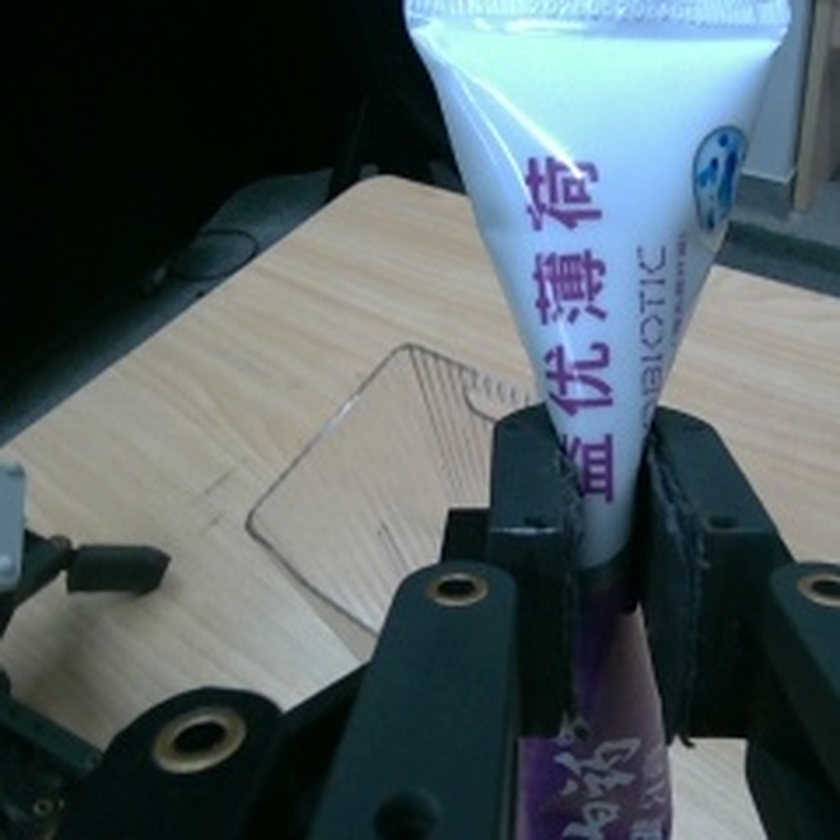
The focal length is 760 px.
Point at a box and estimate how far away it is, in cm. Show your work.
Location: (393, 474)
Edges: (305, 582), (477, 375)
Size in the image = √((477 − 305)² + (582 − 375)²) = 269 px
Real size ≈ 9.9 cm
Distance from the camera = focal length × real size / size in the image = 760 × 9.9 / 269 = 28.0 cm
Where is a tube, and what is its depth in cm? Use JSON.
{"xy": [596, 225], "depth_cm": 7.4}
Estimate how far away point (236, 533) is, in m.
0.386
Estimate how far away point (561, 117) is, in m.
0.070
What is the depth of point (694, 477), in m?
0.085
